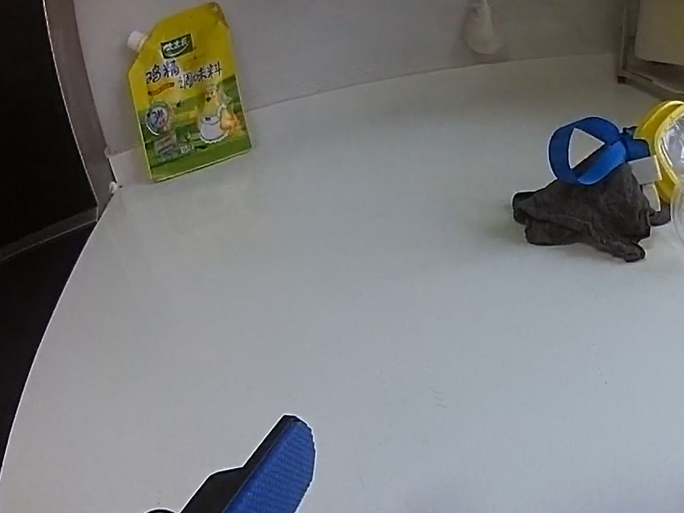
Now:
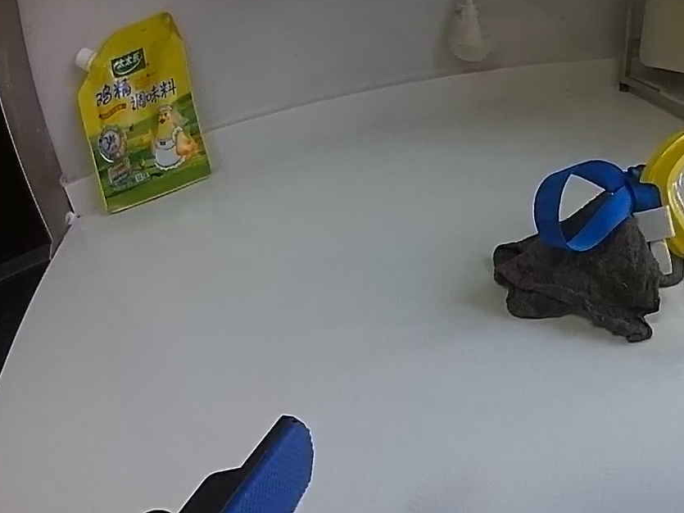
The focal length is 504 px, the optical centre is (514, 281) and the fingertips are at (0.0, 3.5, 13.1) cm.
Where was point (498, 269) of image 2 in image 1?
[518, 206]
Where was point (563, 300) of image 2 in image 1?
[572, 227]
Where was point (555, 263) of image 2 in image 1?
[565, 199]
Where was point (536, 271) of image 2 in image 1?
[550, 205]
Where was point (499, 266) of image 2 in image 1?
[518, 204]
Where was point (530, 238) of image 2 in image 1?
[542, 188]
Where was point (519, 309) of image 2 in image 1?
[536, 237]
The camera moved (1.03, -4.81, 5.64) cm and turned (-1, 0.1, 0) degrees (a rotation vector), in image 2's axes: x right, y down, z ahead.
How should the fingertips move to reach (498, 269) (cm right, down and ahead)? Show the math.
Same point in image 1: (518, 206)
Lens distortion: small
Corrected for the turn = (518, 206) rotated by (1, -0.1, 0) degrees = (517, 197)
Parallax in y = 197 - 269 = -72 px
Pixels from centre = 197 - 281 = -84 px
Depth = (focal length * move down - pixels from centre * move ahead) / parallax = (504 * (-4.81) - (-84) * 5.64) / (-72) = (-2424.24 - (-473.76)) / (-72) = -1950.48 / (-72) = 27.1 cm
Right of the camera = (x - centre x) * depth / focal length = (498 - 514) * 27.1 / 504 = -0.9 cm
Down from the camera = (y - centre y) * depth / focal length = (269 - 281) * 27.1 / 504 = -0.6 cm
From the fingertips = (right, down, depth) - fingertips = (-0.9, -0.6, 27.1) - (0.0, 3.5, 13.1) = (-0.9, -4.1, 14.0) cm
Between the fingers? no
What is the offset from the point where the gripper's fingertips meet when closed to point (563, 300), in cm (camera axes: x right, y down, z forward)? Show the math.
Same point in image 1: (572, 227)
Lens distortion: small
Corrected for the turn = (572, 227) rotated by (1, -0.1, 0) degrees = (571, 218)
Parallax in y = 218 - 300 = -82 px
Pixels from centre = 218 - 281 = -63 px
Depth = (focal length * move down - pixels from centre * move ahead) / parallax = (504 * (-4.81) - (-63) * 5.64) / (-82) = (-2424.24 - (-355.32)) / (-82) = -2068.92 / (-82) = 25.2 cm
Right of the camera = (x - centre x) * depth / focal length = (563 - 514) * 25.2 / 504 = 2.4 cm
Down from the camera = (y - centre y) * depth / focal length = (300 - 281) * 25.2 / 504 = 1.0 cm
From the fingertips = (right, down, depth) - fingertips = (2.4, 1.0, 25.2) - (0.0, 3.5, 13.1) = (2.4, -2.5, 12.1) cm
Between the fingers? no
